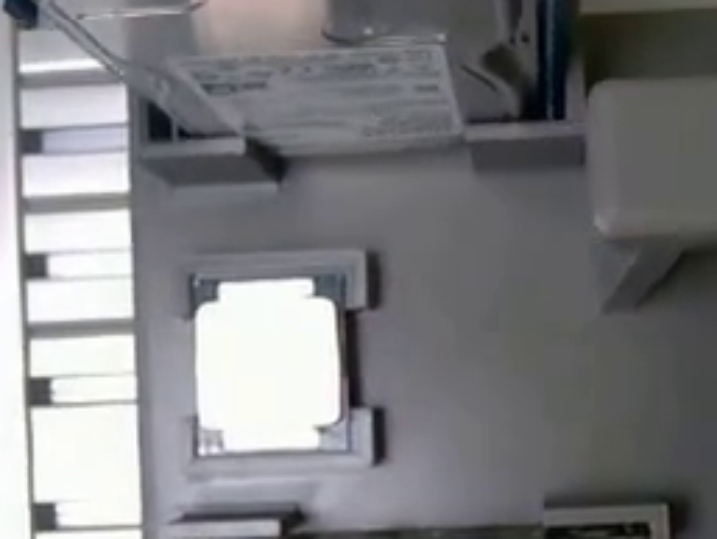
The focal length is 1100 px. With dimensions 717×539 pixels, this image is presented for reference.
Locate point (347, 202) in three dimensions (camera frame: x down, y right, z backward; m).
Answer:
(-0.020, -0.003, -0.347)

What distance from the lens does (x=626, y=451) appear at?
0.322 meters

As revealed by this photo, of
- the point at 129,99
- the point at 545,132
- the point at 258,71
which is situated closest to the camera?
the point at 258,71

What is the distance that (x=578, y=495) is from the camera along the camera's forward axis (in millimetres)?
323

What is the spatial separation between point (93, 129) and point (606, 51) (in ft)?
0.541

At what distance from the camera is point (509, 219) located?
1.106 ft

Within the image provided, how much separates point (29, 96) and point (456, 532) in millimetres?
196

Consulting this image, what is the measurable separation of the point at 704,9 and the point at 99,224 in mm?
202

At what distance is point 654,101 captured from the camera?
19.7 centimetres

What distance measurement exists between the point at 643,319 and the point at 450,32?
4.96 inches

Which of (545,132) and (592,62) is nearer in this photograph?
(545,132)

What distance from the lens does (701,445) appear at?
31.8cm

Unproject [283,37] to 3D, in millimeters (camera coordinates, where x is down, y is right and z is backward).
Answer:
(-49, -15, -244)

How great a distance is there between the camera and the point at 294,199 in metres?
0.350

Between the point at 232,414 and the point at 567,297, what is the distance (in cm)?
10.6

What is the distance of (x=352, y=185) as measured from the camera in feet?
1.139

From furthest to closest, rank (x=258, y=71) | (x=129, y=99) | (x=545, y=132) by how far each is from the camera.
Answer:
(x=129, y=99)
(x=545, y=132)
(x=258, y=71)

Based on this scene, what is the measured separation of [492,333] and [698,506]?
8.2 cm

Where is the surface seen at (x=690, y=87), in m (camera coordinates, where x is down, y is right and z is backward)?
(-0.033, 0.060, -0.196)

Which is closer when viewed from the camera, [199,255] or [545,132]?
[545,132]

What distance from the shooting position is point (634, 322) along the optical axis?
0.327m

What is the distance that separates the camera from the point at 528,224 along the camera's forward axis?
0.336 m

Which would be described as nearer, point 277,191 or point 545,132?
point 545,132
